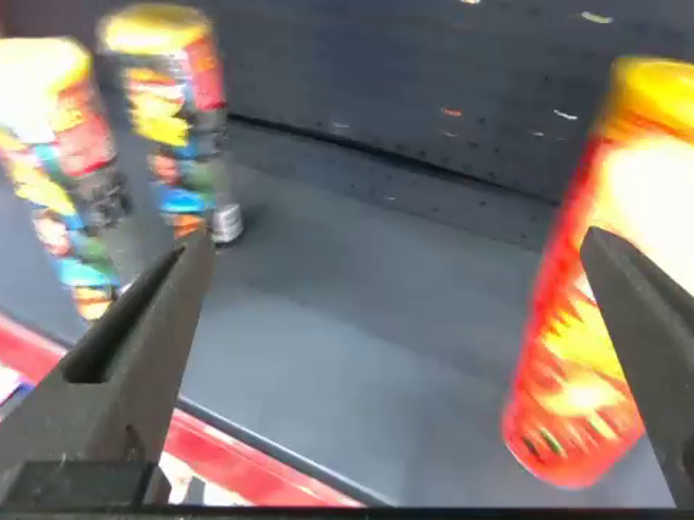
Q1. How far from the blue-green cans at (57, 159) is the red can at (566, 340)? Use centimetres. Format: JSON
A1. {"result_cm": 30.1}

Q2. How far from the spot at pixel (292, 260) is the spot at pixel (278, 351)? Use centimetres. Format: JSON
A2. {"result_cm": 10.5}

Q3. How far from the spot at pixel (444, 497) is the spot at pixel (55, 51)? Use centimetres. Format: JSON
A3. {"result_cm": 35.1}

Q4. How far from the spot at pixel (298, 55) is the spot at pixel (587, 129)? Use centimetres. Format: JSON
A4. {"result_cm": 28.0}

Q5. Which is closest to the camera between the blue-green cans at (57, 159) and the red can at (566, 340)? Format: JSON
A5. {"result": "red can"}

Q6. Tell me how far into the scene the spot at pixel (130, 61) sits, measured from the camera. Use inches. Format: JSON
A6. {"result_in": 12.9}

